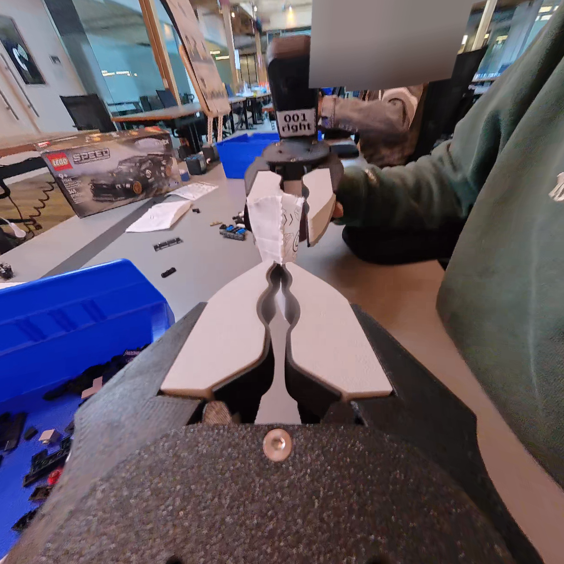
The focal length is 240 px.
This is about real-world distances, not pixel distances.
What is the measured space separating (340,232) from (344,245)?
0.148 feet

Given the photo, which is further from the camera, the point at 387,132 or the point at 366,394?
the point at 387,132

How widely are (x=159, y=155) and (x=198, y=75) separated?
609 millimetres

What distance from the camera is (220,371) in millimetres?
68

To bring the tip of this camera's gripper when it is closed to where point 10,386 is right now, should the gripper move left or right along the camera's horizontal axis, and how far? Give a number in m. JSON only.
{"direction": "left", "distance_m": 0.243}

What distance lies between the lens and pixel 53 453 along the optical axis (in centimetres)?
17.5

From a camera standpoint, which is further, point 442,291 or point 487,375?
point 442,291

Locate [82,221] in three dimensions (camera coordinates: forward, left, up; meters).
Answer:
(0.546, 0.460, 0.140)

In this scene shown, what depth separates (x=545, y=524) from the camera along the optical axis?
5.50 inches

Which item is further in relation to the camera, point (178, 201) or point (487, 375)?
point (178, 201)

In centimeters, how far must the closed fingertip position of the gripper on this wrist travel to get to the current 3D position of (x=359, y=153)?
101.2

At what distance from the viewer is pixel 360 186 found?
311 millimetres

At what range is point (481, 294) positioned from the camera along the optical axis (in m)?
0.216

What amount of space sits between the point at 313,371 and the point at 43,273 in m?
0.510

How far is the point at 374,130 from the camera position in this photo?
827mm

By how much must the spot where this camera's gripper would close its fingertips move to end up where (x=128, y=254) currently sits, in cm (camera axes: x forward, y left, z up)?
(27.2, 26.9, 3.9)

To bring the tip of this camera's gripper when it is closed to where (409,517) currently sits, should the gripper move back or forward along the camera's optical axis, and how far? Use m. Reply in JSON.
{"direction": "back", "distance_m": 0.103}

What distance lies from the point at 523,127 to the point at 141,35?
7.414 metres

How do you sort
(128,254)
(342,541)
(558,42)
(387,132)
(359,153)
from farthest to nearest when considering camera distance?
(359,153) > (387,132) > (128,254) > (558,42) > (342,541)

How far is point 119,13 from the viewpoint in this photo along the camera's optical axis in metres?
4.537

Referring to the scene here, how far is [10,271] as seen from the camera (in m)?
0.382

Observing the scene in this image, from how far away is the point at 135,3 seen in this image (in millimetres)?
4612

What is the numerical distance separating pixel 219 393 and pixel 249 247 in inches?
14.10

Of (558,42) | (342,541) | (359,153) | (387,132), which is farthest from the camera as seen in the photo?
(359,153)

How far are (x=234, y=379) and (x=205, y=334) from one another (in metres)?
0.021

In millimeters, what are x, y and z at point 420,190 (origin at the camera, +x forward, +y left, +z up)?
(317, -185, 123)

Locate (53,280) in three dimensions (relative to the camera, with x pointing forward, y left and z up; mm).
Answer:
(191, 184, 1)
